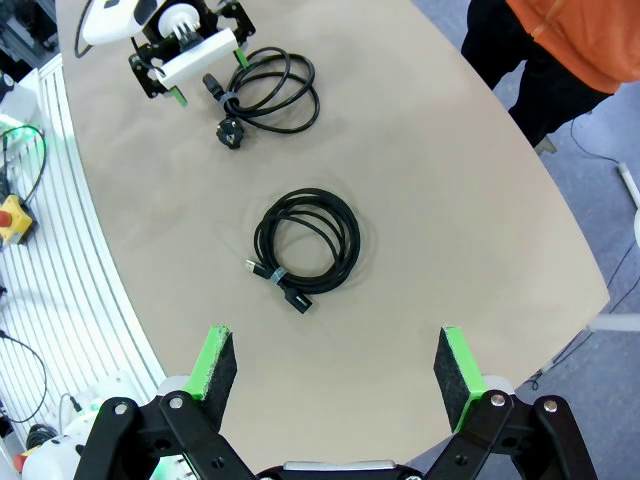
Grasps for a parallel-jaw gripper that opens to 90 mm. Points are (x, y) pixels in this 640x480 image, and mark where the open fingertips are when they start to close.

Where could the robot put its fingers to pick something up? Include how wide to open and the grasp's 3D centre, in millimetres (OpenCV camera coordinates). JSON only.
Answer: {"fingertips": [[311, 243], [362, 223]], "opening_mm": 68, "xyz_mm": [19, -17, 444]}

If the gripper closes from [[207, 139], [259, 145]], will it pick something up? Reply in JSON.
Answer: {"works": true}

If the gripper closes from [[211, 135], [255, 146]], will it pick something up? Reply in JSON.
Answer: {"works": true}

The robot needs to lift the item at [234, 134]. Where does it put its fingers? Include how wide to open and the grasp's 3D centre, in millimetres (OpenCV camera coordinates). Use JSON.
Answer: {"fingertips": [[216, 148], [251, 128]], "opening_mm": 54, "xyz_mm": [-117, -146, 468]}

